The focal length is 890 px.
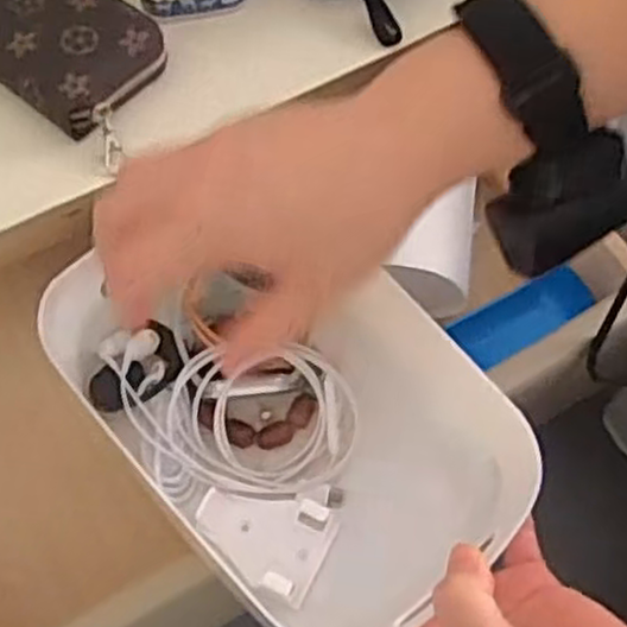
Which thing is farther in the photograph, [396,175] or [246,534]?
[246,534]

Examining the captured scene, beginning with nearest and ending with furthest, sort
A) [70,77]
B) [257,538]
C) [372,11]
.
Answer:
[257,538], [70,77], [372,11]

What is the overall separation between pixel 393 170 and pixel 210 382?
0.485ft

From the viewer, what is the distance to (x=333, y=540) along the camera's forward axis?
0.412 meters

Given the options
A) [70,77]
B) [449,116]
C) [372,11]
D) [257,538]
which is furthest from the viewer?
[372,11]

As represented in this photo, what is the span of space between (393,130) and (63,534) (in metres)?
0.345

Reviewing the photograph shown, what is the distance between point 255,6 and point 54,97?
0.138m

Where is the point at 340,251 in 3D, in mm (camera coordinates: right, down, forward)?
(10, -24, 342)

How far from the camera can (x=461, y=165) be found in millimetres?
327

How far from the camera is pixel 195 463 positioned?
0.411 metres

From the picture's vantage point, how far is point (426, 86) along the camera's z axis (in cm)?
32.8

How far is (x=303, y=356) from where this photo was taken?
0.426 m

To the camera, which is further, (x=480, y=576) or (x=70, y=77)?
(x=70, y=77)

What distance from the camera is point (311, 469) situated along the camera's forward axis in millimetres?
428

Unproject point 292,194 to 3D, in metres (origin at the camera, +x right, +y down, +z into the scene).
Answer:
(-0.008, -0.044, 0.333)

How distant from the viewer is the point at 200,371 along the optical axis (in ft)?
1.391

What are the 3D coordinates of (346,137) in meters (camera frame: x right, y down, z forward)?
(0.012, -0.065, 0.331)

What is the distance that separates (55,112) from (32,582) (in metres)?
0.268

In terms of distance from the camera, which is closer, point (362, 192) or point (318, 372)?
point (362, 192)

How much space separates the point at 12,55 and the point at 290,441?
10.09 inches

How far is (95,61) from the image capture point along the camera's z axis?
482 mm

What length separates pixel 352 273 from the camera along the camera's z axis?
347mm

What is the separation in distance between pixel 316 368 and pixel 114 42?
0.698 feet
